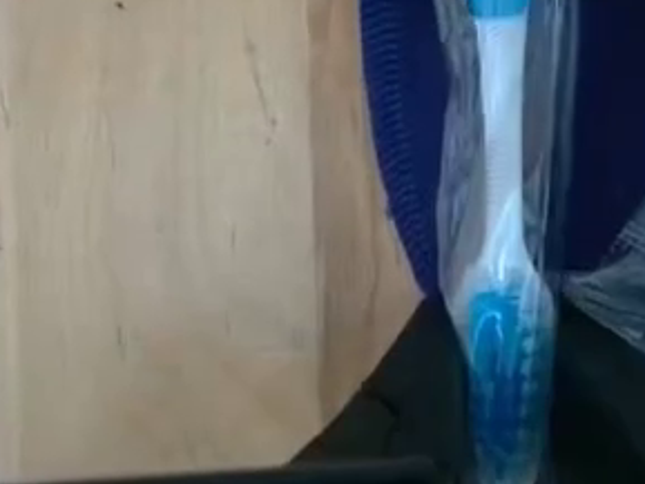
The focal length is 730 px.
Tell me the distance from the viewpoint to the point at (x=351, y=362). Tell me briefly. About 0.114 m from the camera.
Which is farther out, the point at (x=465, y=373) or the point at (x=402, y=3)? Answer in a sentence. I'd go with the point at (x=402, y=3).
Is the point at (x=516, y=413) more than 0.05 m from where the picture was taken? Answer yes or no. yes
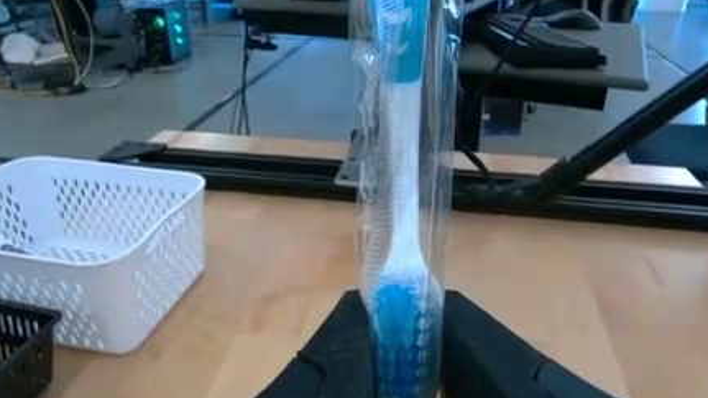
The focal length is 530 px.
Tell me the distance from the viewpoint to the point at (x=59, y=111). Tell me briefly. About 3.578 m from the camera.
Which is farther out, the point at (x=567, y=268) or the point at (x=81, y=282)? Answer in a sentence. I'd go with the point at (x=567, y=268).
Is the point at (x=685, y=392) more than 0.2 m from where the picture was taken? Answer yes or no. yes
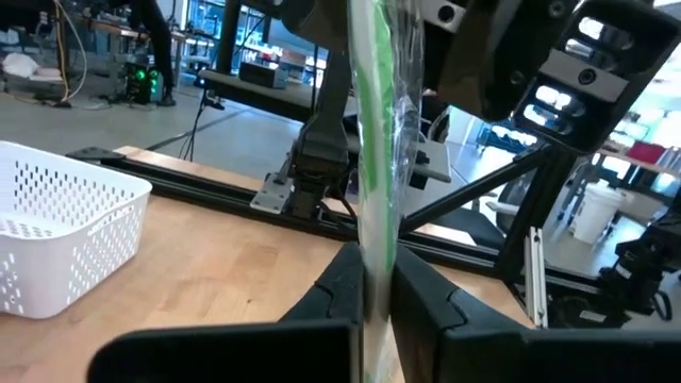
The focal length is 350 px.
Tell me the distance from the viewpoint to the point at (x=262, y=222). Tell me briefly. About 0.550 m from the camera.
Which is farther out, the point at (x=68, y=23) or the point at (x=405, y=230)? Answer in a sentence. I'd go with the point at (x=68, y=23).
Is the point at (x=109, y=145) more than 1 m from where the picture was taken? Answer yes or no. yes
